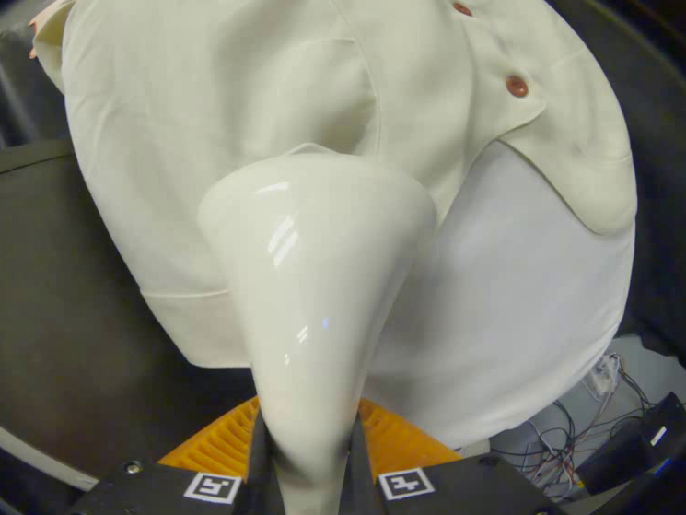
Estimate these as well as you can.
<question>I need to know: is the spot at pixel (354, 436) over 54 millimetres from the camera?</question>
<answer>yep</answer>
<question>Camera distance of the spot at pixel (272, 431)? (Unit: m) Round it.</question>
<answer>The spot at pixel (272, 431) sits about 0.10 metres away.</answer>
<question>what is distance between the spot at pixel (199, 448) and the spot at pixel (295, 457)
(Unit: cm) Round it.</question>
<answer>Around 4 centimetres.</answer>
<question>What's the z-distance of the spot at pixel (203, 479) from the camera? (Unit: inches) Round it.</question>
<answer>Somewhere near 2 inches.</answer>
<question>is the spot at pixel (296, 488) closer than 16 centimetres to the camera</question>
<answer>yep</answer>
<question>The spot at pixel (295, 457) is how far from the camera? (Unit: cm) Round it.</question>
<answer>It's 9 centimetres away.</answer>
